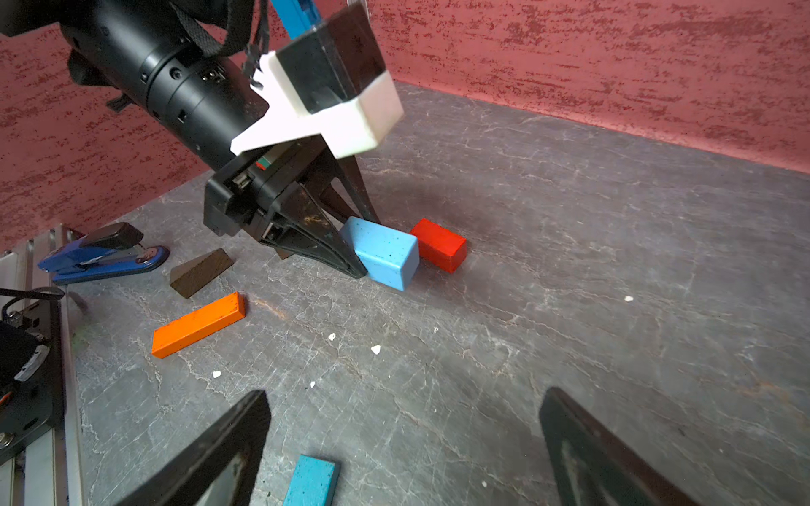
- What is the length of the red block near (438, 245) at its widest or tallest, whichever is longer?
- Roughly 0.066 meters.
- How much distance separates the camera from the red block near (438, 245)?
- 0.304 meters or so.
- What's the distance to the tilted light blue block near (385, 254) from the camera position?
- Its depth is about 0.193 meters.
- What's the distance to the flat blue bar near (311, 482) from the camera position?
- That's 0.200 meters.
